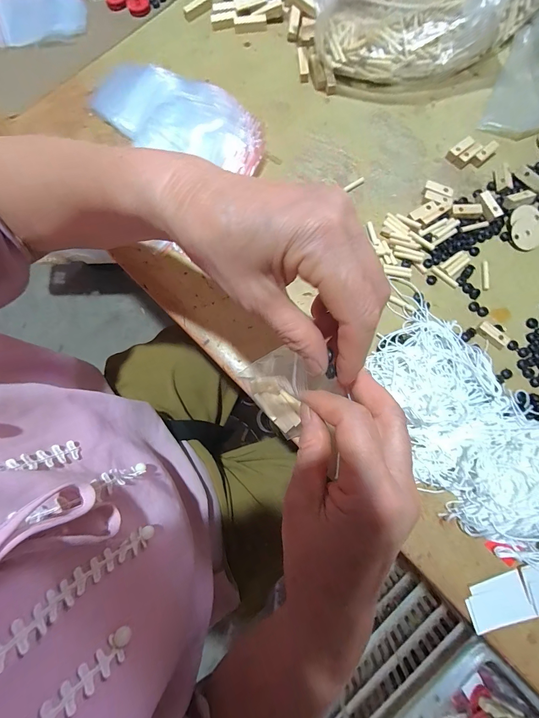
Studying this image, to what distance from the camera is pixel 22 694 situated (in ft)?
0.478

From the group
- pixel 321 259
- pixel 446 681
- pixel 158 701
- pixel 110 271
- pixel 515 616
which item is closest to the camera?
pixel 321 259

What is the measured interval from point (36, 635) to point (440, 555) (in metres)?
0.292

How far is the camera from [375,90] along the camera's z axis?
0.370 meters

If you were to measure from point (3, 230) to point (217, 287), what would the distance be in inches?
7.06

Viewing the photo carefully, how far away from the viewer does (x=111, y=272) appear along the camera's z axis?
47.10 inches

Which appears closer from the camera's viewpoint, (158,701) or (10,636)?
(10,636)

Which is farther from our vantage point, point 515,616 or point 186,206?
point 515,616

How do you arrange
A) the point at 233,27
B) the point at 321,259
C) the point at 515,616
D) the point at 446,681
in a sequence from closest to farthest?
the point at 321,259, the point at 515,616, the point at 446,681, the point at 233,27

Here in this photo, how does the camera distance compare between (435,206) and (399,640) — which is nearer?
(435,206)

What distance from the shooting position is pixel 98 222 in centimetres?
21.0

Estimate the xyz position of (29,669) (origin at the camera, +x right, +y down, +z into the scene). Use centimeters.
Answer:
(-11.8, 15.3, 15.2)

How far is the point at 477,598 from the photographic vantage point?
0.852 ft

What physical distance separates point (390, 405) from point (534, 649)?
263 mm

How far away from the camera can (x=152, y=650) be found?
0.209 metres

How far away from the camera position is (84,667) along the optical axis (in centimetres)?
17.5

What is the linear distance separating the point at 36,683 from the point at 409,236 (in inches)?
16.89

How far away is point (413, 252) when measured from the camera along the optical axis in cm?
32.6

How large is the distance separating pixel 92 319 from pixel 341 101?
41.28 inches

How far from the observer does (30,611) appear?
0.526ft

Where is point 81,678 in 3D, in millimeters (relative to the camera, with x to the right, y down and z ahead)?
(-104, 177, 171)

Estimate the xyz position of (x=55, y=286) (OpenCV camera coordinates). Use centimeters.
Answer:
(-81.5, -27.5, 117.6)

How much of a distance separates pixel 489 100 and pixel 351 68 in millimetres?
168
